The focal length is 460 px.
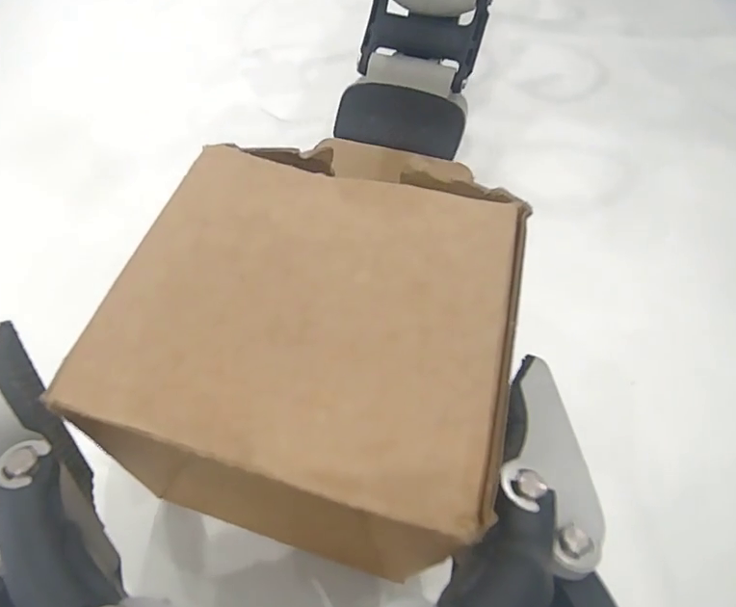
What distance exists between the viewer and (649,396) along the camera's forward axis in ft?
0.59

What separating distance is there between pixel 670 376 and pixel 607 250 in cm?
6.2

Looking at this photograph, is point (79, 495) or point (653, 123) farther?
point (653, 123)

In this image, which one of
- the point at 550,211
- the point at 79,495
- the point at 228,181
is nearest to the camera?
the point at 79,495

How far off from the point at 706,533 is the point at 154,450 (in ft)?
0.55

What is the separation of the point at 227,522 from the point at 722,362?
0.629 feet

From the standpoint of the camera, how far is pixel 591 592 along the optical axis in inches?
3.10

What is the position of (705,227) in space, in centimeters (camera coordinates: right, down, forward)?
(15.4, -3.4, 23.7)

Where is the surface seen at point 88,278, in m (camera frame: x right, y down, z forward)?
(-0.124, -0.012, 0.188)

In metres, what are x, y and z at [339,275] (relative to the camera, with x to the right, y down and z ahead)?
(-0.006, -0.006, 0.097)

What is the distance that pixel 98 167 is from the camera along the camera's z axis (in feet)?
0.76

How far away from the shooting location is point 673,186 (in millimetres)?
253

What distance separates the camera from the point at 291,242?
0.10m

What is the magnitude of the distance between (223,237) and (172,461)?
0.05 meters

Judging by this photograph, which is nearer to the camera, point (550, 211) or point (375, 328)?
point (375, 328)

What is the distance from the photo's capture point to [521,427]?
0.10 meters

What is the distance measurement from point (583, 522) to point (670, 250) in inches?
7.11

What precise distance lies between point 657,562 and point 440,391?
115 millimetres

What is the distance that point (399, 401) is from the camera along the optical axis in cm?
8.2

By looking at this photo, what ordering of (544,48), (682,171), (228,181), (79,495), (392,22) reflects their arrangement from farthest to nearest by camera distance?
(544,48) → (682,171) → (392,22) → (228,181) → (79,495)

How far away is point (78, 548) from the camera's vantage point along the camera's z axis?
0.06 meters

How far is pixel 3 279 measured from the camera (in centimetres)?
18.4
